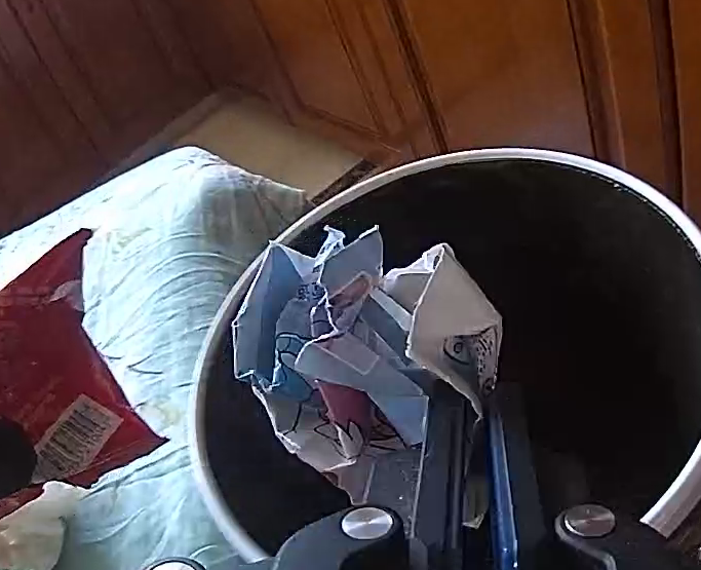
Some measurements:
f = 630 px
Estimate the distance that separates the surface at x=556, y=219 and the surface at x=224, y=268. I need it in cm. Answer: 18.8 cm
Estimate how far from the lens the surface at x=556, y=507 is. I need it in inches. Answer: 3.3 in
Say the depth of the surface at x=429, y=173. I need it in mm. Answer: 281 mm
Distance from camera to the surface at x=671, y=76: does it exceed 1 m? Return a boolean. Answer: false
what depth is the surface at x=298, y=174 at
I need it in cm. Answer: 125.6 cm
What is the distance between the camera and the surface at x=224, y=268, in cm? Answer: 35.9 cm
